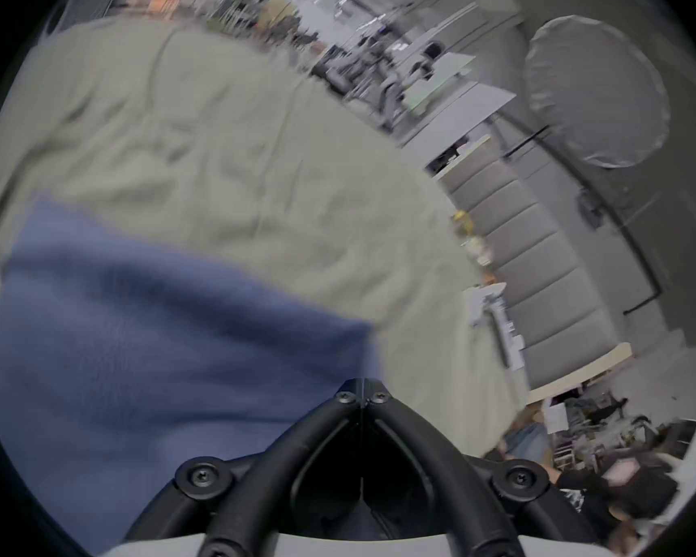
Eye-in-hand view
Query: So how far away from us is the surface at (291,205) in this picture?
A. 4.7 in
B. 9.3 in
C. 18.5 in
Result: B.
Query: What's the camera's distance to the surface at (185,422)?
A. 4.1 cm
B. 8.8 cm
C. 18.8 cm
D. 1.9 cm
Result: B.
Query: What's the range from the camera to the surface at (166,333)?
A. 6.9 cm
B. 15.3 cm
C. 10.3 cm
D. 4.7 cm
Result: C.
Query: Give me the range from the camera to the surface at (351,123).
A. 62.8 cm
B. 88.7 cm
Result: A.
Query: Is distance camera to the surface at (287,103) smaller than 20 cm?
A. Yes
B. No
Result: B.
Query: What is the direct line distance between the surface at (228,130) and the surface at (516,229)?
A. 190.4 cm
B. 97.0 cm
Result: B.
